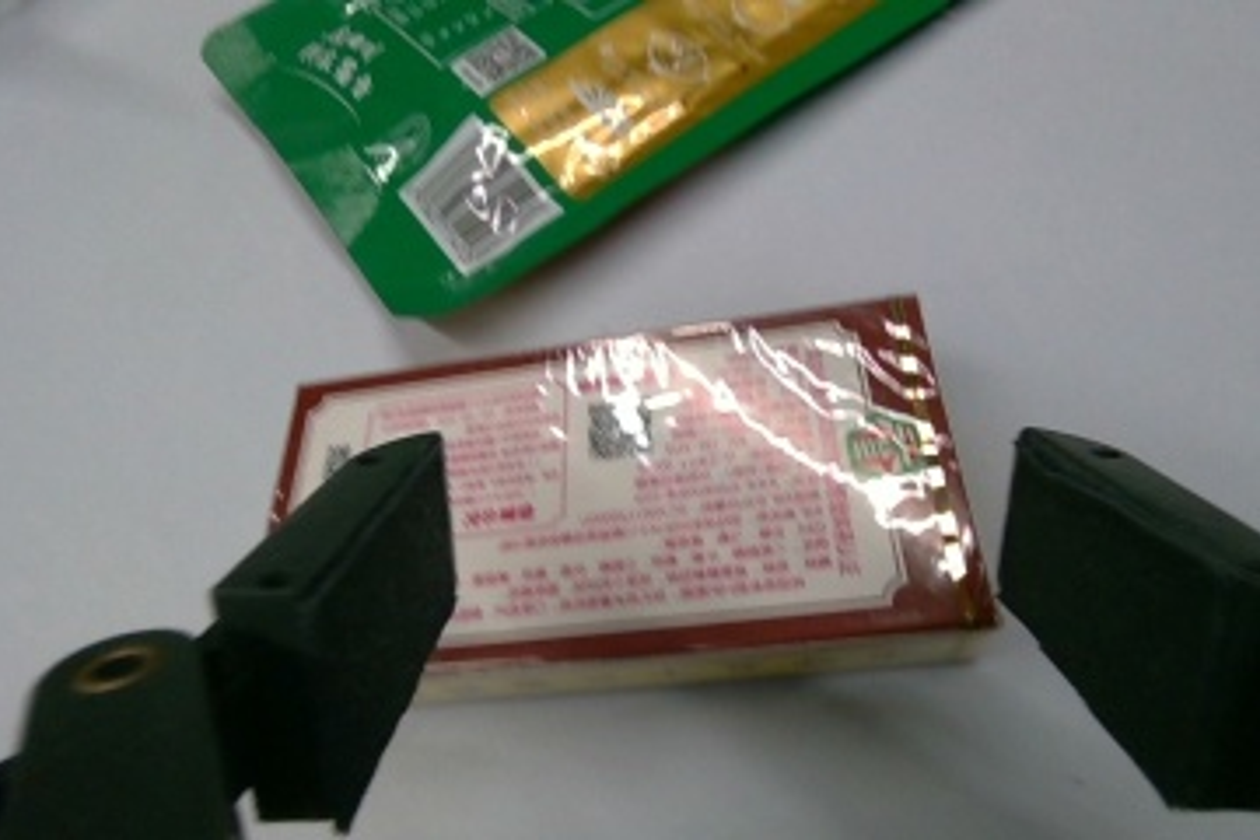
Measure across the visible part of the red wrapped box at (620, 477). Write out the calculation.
Real span ≈ 6.1 cm
Edges: (602, 340), (649, 683)
Apparent span = √((649 − 602)² + (683 − 340)²) = 346 px
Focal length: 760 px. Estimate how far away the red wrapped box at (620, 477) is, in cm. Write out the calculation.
Depth = focal length × real span ÷ apparent span = 760 × 6.1 ÷ 346 = 13.4 cm
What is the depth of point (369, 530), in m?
0.07
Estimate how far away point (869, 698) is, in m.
0.13
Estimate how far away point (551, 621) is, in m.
0.12
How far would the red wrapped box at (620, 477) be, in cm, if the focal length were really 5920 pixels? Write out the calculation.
Depth = focal length × real span ÷ apparent span = 5920 × 6.1 ÷ 346 = 104.4 cm
